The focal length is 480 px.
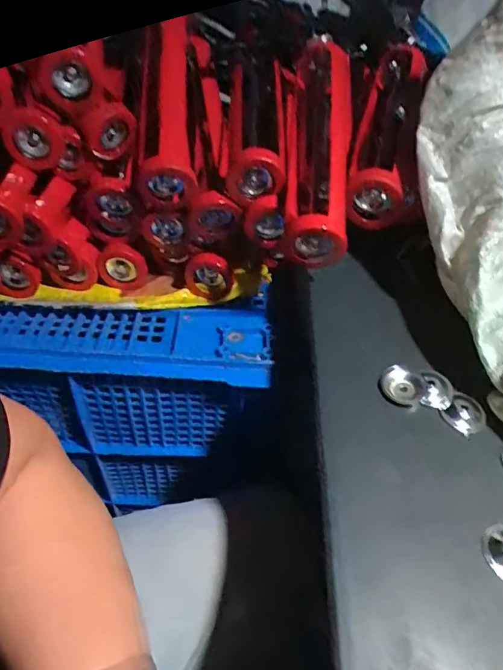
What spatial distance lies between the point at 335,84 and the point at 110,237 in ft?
0.922

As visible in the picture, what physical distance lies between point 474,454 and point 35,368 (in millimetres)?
387

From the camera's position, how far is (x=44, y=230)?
0.485m

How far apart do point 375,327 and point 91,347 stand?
278mm

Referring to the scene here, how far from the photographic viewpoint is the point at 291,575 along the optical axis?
43.0cm

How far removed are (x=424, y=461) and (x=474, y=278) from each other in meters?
0.137

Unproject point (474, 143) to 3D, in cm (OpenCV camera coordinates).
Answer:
(16.7, -14.3, 36.2)

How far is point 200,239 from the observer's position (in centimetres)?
51.5

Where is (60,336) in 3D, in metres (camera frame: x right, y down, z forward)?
(-0.201, 0.002, 0.507)

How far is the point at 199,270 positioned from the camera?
1.736 ft

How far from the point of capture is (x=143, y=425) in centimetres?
53.9

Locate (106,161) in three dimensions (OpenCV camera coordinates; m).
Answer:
(-0.158, -0.189, 0.524)

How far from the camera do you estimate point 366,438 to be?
34.6cm

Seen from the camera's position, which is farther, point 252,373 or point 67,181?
point 67,181

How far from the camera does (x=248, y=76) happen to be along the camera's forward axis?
489 millimetres

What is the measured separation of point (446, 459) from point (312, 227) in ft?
0.662

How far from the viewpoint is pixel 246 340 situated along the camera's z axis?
501mm

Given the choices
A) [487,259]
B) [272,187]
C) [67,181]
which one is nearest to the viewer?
[487,259]

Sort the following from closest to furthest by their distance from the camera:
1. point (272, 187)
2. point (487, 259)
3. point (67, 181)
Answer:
point (487, 259) < point (272, 187) < point (67, 181)

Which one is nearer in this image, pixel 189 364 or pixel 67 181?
pixel 189 364

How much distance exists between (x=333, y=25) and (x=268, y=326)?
369mm

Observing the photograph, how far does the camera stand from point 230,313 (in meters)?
0.531
